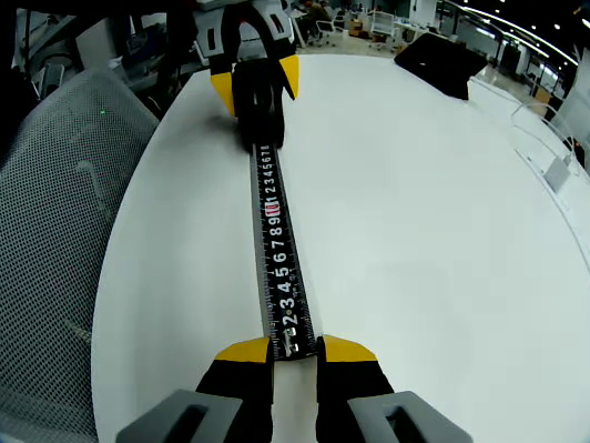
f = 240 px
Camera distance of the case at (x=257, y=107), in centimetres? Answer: approximately 20.2 centimetres
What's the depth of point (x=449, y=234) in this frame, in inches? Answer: approximately 6.1 inches
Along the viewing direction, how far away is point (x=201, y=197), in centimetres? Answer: approximately 19.4 centimetres
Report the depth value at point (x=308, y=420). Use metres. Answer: approximately 0.092 metres
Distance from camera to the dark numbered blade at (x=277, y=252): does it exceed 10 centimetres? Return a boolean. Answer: true
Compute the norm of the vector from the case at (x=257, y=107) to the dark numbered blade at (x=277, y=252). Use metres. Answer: approximately 0.139 metres
